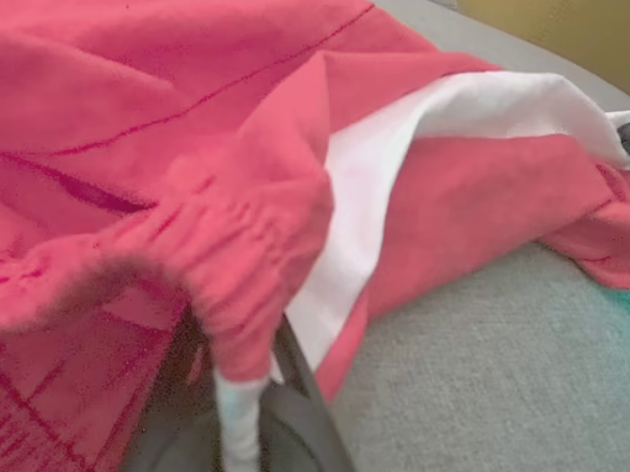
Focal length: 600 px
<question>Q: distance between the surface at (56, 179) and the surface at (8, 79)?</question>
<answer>about 2.3 centimeters</answer>
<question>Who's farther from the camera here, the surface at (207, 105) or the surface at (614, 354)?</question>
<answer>the surface at (614, 354)</answer>
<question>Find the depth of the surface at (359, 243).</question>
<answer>about 13.9 centimeters</answer>
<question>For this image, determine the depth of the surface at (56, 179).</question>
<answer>about 12.6 centimeters</answer>
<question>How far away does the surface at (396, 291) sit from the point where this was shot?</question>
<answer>about 16.6 centimeters</answer>
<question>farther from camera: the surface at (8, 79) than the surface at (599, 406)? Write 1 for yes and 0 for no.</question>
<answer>0</answer>
